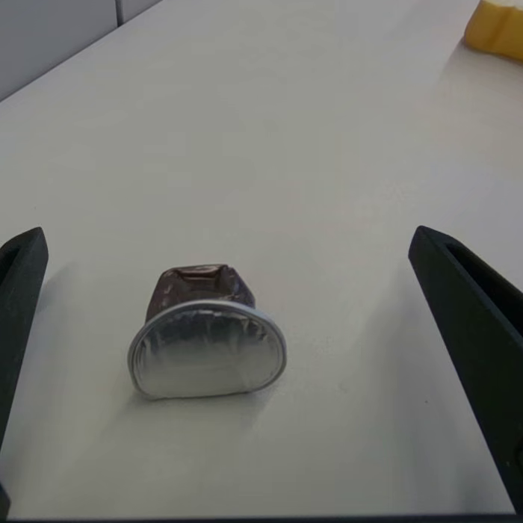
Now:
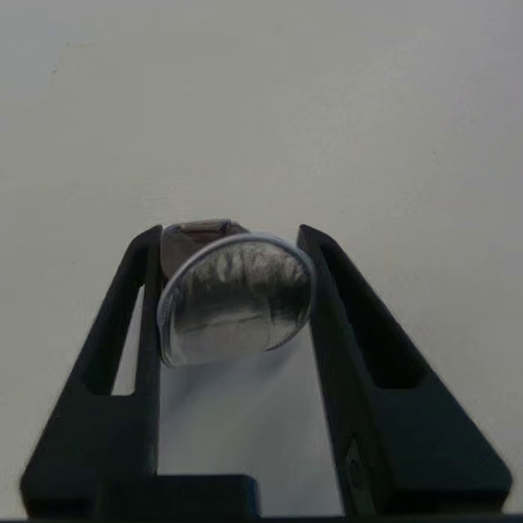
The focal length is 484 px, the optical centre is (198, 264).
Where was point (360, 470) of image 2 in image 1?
on the gripper
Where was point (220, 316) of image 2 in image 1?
moved
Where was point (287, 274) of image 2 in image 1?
moved
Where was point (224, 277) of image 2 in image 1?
moved
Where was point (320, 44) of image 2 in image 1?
out of view
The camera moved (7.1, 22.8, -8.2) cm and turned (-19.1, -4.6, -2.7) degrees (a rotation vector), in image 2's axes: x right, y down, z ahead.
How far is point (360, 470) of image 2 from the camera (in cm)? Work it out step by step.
Match in image 1: it moves with the camera, so can't triangulate
Estimated depth ~ 7.3 cm
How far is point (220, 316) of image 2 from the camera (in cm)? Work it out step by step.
Match in image 1: it moved, so can't triangulate
Estimated depth ~ 9.8 cm
